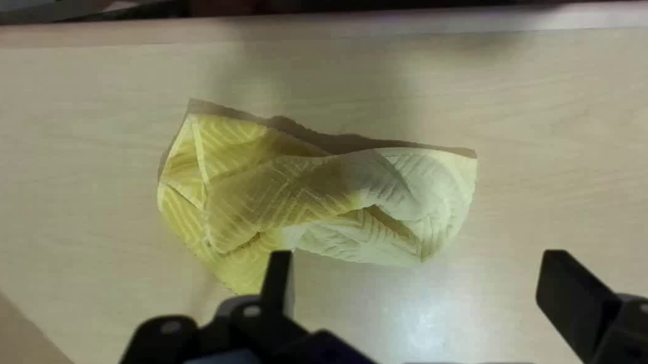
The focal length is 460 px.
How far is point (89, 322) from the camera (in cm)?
63.6
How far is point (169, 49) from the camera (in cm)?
51.0
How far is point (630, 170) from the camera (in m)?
0.499
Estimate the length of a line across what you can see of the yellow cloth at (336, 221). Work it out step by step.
Actual size ≈ 35.1 cm
Edges: (158, 193), (449, 239)
Size in pixels = √((449 - 158)² + (239 - 193)²) = 295 px
